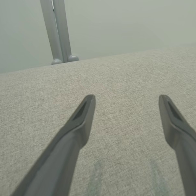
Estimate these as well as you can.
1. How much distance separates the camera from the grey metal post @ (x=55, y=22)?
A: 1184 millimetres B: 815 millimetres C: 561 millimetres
C
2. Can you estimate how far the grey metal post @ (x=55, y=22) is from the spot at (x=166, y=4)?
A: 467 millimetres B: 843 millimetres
A
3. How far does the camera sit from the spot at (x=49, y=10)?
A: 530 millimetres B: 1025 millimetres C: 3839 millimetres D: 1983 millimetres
A
